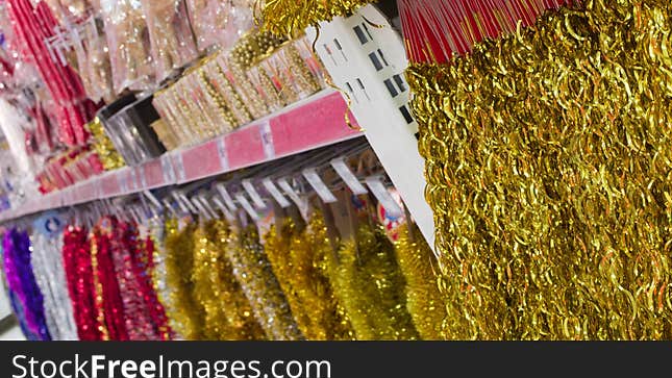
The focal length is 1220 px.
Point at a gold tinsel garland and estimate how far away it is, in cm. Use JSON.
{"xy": [306, 279], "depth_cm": 302.4}
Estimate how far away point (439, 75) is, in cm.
203.7
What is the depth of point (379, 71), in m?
2.187
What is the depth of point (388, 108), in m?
2.170
